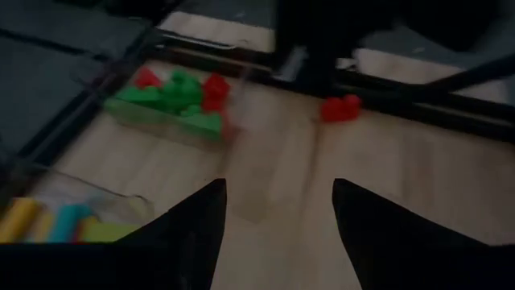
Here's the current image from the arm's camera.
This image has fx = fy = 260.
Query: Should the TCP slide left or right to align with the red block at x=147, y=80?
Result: From what I can see, left.
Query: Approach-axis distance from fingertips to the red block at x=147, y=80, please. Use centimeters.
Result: I'd say 35.9 cm.
